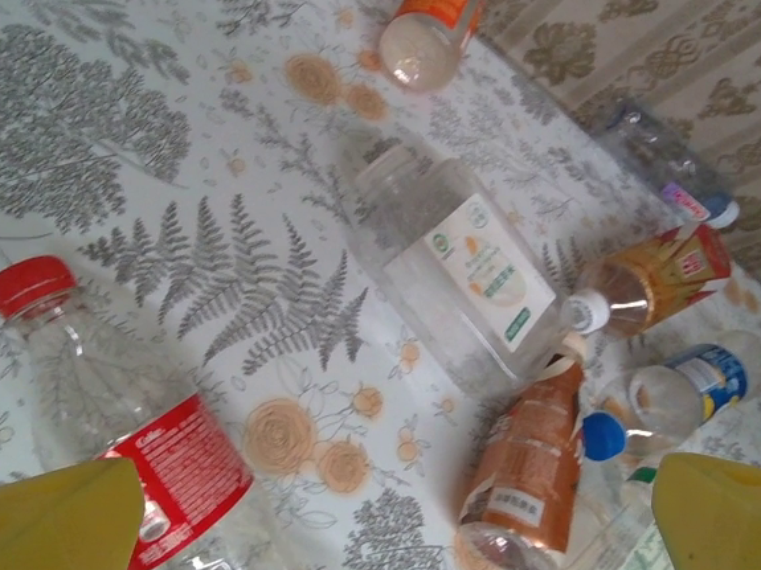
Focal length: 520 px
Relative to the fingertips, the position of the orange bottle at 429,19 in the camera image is higher.
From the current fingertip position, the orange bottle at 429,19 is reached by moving 1.0 inches right, 3.4 inches up and 12.6 inches forward.
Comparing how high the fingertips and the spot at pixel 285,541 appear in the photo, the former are higher.
